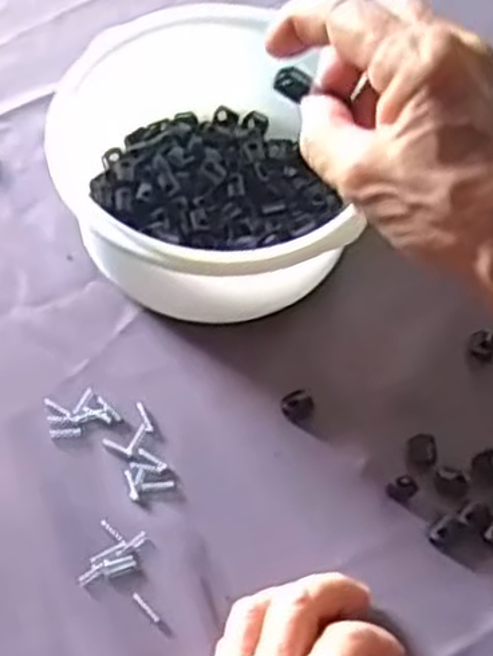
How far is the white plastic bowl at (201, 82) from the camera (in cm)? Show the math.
Opposite edges: (207, 2), (207, 324)
Actual size ≈ 16.7 cm
Size in the image = 324 - 2 = 322 px
Focal length ≈ 910 px
Depth = focal length · actual size / size in the image = 910 · 16.7 / 322 = 47.2 cm
